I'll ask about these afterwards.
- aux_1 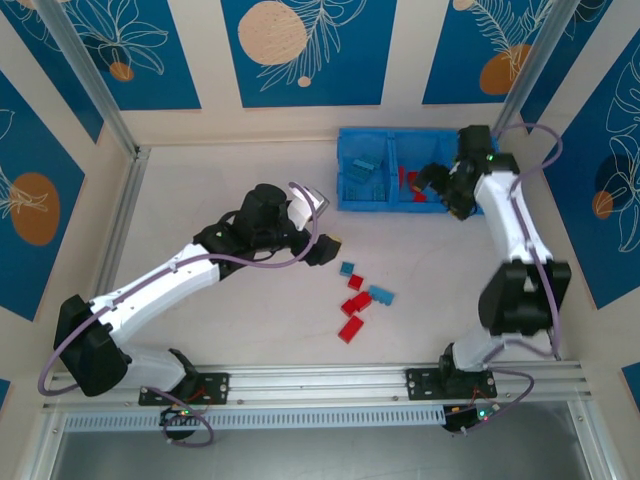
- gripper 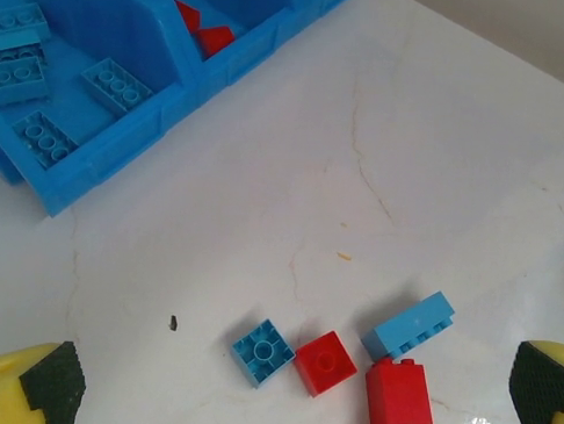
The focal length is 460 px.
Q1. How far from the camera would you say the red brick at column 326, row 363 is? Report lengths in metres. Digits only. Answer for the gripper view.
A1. 0.314

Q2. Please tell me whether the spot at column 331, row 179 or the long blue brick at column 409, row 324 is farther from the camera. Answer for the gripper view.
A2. spot at column 331, row 179

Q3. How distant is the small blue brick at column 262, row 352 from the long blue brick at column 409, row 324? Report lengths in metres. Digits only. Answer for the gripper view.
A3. 0.105

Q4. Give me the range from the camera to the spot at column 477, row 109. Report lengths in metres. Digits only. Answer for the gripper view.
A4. 0.495

